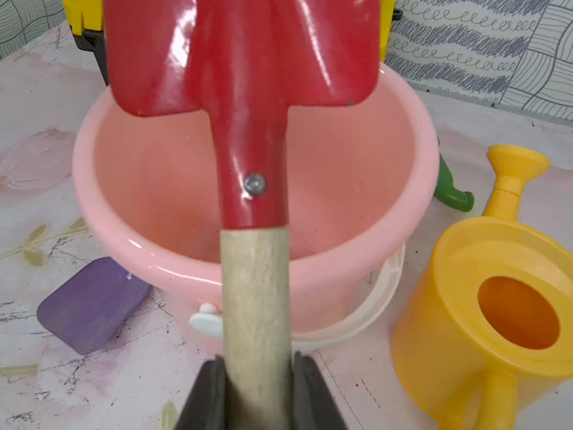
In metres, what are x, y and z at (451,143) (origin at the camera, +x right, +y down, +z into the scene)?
(0.206, -0.087, 0.497)

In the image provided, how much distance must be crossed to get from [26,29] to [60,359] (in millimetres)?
639

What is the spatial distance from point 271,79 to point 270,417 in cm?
7.0

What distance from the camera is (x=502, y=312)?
10.48 inches

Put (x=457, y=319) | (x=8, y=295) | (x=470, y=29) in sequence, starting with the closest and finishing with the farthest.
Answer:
(x=457, y=319), (x=8, y=295), (x=470, y=29)

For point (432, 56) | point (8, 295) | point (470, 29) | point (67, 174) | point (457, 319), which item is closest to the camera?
point (457, 319)

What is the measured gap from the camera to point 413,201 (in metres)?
0.197

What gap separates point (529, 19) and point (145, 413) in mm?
583

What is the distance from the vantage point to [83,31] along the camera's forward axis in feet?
1.267

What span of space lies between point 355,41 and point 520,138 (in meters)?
0.507

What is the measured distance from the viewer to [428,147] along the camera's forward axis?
0.723 feet

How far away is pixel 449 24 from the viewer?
1.695 feet

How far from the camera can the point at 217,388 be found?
0.287 feet

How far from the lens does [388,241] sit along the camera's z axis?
0.184 m

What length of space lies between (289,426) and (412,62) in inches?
22.86

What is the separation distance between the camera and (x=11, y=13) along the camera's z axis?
0.624 metres

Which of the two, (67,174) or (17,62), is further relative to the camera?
(17,62)

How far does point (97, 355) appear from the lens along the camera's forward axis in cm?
32.9

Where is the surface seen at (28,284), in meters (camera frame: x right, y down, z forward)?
(-0.253, 0.062, 0.362)

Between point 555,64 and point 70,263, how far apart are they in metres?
0.626

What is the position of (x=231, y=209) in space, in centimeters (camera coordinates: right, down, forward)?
(-1.3, -0.2, 8.8)

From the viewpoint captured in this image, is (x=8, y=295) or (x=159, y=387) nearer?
(x=159, y=387)

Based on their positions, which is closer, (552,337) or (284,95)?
(284,95)
